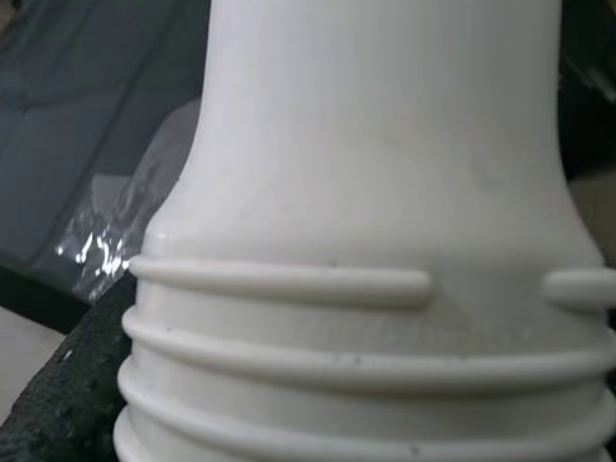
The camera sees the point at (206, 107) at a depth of 6.5 cm.
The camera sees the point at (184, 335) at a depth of 5.6 cm.
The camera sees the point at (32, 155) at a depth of 38.4 cm.
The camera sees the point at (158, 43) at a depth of 34.0 cm.
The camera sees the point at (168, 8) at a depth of 35.7 cm.
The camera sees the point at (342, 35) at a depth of 5.6 cm.
